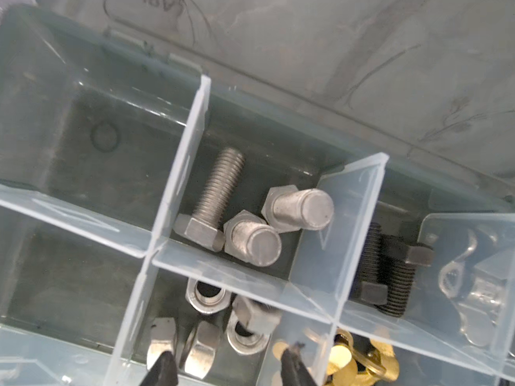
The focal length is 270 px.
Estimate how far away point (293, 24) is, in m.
0.155
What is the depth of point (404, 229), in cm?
15.8
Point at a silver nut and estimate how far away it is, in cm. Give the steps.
Pixel: (207, 304)
Edges: (185, 292), (228, 305)
Size in the image = √((228 - 185)² + (305 - 292)²) = 45 px
Physical size ≈ 2.3 cm
Depth = focal length · physical size / size in the image = 270 · 2.3 / 45 = 13.8 cm
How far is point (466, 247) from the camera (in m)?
0.130
